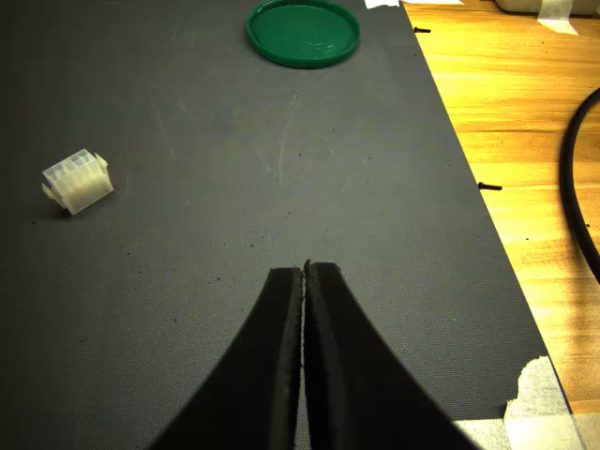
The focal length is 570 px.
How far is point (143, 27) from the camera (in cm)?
41.6
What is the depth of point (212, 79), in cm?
39.1
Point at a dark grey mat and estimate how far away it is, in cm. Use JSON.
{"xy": [234, 187], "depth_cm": 33.7}
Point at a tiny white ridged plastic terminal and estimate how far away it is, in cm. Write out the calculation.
Pixel: (77, 181)
Opposite edges: (50, 198), (107, 163)
Apparent span = √((107 - 50)² + (198 - 163)²) = 67 px
Physical span ≈ 3.6 cm
Distance = focal length · physical span / apparent span = 570 · 3.6 / 67 = 30.6 cm
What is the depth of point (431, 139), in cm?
37.8
